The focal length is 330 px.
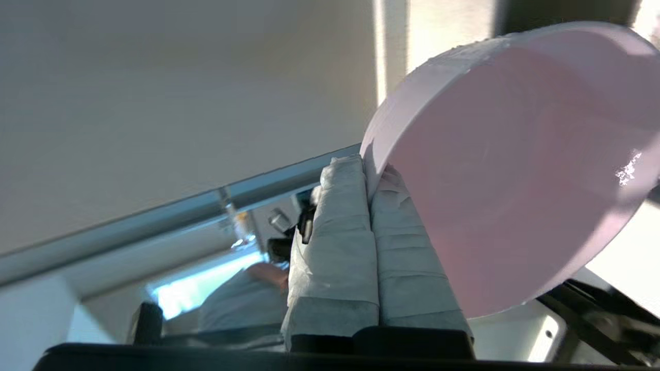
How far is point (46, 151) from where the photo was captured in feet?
1.310

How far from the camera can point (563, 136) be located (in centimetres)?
16.0

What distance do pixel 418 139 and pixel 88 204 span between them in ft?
1.578

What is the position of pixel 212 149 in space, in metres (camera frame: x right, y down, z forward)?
(-0.173, -0.054, 0.477)

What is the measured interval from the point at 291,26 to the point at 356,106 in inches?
6.40

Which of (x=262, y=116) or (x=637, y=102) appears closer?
(x=637, y=102)

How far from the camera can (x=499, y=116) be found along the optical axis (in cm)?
16.3

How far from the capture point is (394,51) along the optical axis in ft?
1.512

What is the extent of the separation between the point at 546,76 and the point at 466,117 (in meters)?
0.036

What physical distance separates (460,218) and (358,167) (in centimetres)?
9.9

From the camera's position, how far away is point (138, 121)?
41.5 cm

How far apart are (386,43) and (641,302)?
15.91 inches

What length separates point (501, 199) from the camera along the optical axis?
184 millimetres

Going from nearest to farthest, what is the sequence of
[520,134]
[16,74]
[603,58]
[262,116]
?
[603,58]
[520,134]
[16,74]
[262,116]

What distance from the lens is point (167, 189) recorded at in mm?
480

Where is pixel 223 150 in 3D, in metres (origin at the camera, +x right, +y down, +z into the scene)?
(-0.160, -0.054, 0.485)

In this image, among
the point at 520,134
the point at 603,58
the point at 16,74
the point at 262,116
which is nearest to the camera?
the point at 603,58

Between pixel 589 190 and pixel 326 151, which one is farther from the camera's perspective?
pixel 326 151

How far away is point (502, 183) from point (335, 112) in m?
0.378

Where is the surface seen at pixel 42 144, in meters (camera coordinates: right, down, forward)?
(-0.350, -0.052, 0.393)

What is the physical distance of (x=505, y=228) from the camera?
0.597 feet

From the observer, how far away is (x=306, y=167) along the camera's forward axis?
23.38 inches

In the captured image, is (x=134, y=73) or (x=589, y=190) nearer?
(x=589, y=190)
